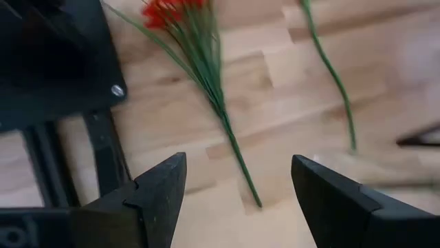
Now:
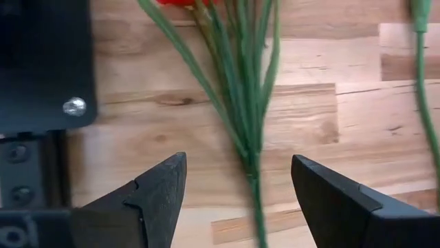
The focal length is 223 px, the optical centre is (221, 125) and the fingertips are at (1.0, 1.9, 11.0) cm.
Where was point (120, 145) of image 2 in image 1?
[144, 112]
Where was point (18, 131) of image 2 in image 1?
[87, 108]
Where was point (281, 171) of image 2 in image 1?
[239, 109]
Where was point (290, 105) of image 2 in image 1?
[236, 69]
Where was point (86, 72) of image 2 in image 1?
[119, 71]
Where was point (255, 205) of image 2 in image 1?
[229, 134]
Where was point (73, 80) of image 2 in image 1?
[111, 75]
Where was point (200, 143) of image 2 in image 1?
[188, 102]
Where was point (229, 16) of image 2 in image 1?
[188, 26]
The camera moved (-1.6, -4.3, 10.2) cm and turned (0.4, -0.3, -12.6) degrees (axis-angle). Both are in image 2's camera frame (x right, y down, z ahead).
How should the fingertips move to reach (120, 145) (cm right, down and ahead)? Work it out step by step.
Match in image 1: (144, 112)
Lens distortion: small
With the camera's turn undone = (144, 112) rotated by (-0.4, 0.3, 12.6) degrees = (150, 97)
Shift in y = 97 - 145 = -48 px
Pixels from centre = 97 - 125 = -28 px
Depth = (focal length * move down - pixels from centre * move ahead) / shift = (223 * (-4.3) - (-28) * 10.2) / (-48) = (-958.9 - (-285.6)) / (-48) = -673.3 / (-48) = 14.0 cm
Right of the camera = (x - centre x) * depth / focal length = (120 - 221) * 14.0 / 223 = -6.3 cm
Down from the camera = (y - centre y) * depth / focal length = (145 - 125) * 14.0 / 223 = 1.3 cm
From the fingertips = (right, down, depth) - fingertips = (-6.3, 1.3, 14.0) - (1.0, 1.9, 11.0) = (-7.3, -0.6, 3.0) cm
Between the fingers? no
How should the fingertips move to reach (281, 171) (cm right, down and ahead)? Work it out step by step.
Match in image 1: (239, 109)
Lens distortion: small
With the camera's turn undone = (239, 109) rotated by (-0.4, 0.3, 12.6) degrees = (243, 115)
Shift in y = 115 - 171 = -56 px
Pixels from centre = 115 - 125 = -10 px
Depth = (focal length * move down - pixels from centre * move ahead) / shift = (223 * (-4.3) - (-10) * 10.2) / (-56) = (-958.9 - (-102)) / (-56) = -856.9 / (-56) = 15.3 cm
Right of the camera = (x - centre x) * depth / focal length = (281 - 221) * 15.3 / 223 = 4.1 cm
Down from the camera = (y - centre y) * depth / focal length = (171 - 125) * 15.3 / 223 = 3.2 cm
From the fingertips = (right, down, depth) - fingertips = (4.1, 3.2, 15.3) - (1.0, 1.9, 11.0) = (3.1, 1.3, 4.3) cm
Between the fingers? no
